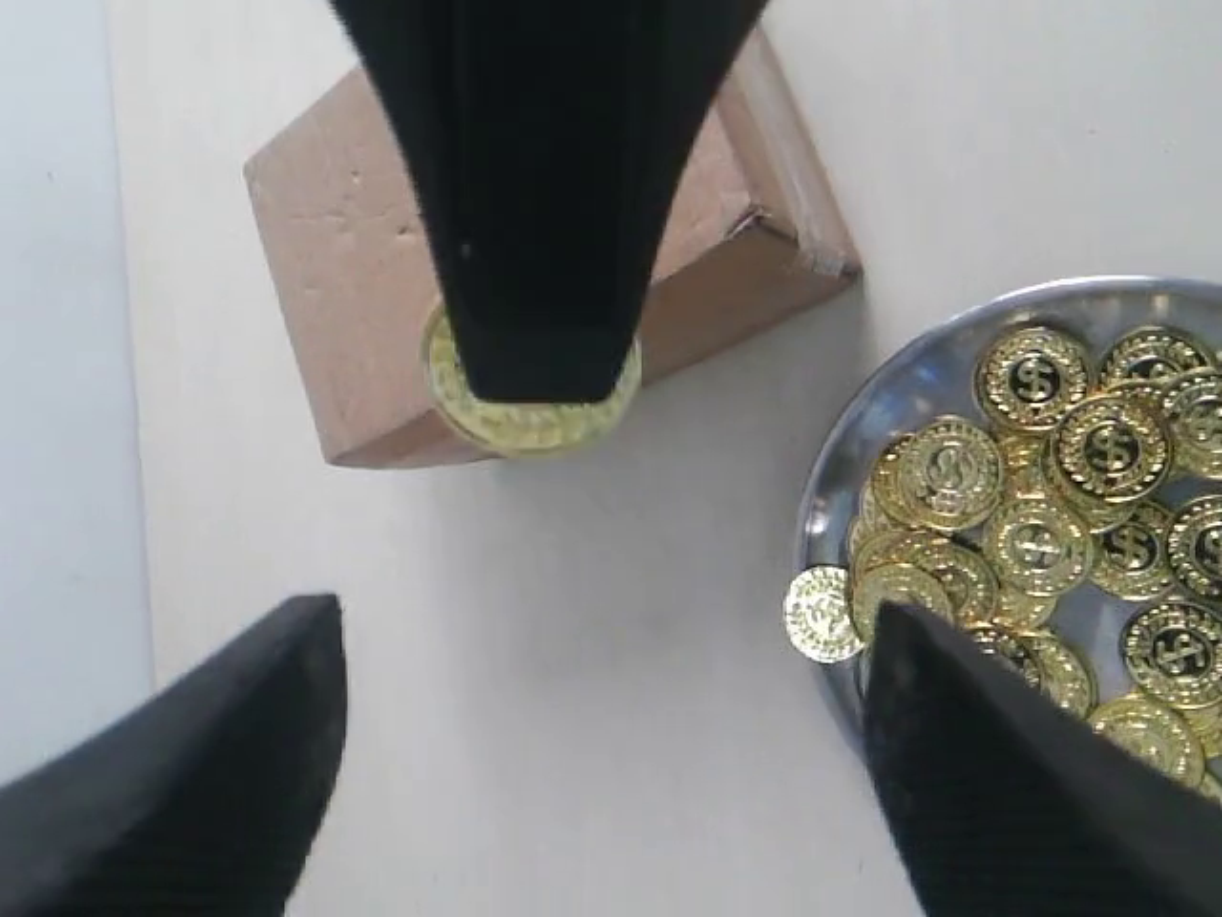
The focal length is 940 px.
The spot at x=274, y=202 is 10 cm above the table.
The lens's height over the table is 35 cm.
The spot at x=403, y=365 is 11 cm above the table.
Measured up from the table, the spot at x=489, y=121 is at 28 cm.
